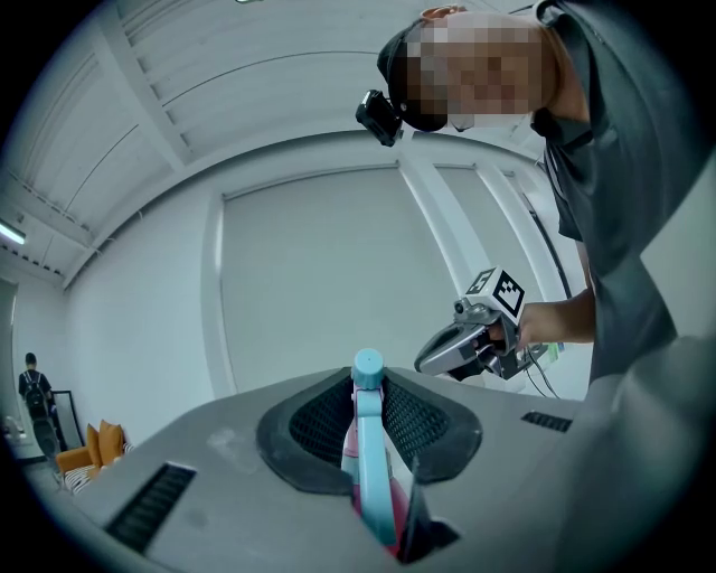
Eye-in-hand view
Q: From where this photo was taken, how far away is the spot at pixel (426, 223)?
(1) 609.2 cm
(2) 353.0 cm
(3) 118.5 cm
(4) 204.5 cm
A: 3
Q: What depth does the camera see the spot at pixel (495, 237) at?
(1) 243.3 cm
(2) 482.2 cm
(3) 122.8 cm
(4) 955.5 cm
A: 3
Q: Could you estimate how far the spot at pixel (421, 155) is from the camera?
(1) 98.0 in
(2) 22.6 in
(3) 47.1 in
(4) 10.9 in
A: 3
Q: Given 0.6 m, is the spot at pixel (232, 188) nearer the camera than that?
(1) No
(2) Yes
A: 1
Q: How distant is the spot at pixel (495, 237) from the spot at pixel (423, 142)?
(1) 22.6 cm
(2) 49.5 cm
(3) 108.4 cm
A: 3
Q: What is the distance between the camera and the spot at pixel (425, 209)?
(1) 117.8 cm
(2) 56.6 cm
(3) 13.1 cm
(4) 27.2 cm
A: 1
